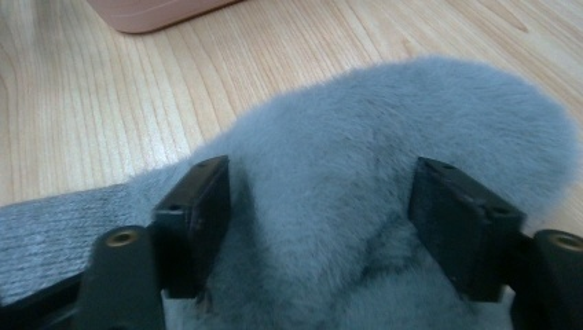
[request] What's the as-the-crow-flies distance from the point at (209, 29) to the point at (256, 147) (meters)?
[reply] That's roughly 0.123 m.
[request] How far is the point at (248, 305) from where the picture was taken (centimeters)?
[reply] Somewhere near 7.6 cm.
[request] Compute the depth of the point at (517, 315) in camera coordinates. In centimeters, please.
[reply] The depth is 6.2 cm.
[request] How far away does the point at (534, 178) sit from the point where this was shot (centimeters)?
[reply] Close to 8.8 cm.
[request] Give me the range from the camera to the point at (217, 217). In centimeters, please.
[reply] About 8.0 cm.
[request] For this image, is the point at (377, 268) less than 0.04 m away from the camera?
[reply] No
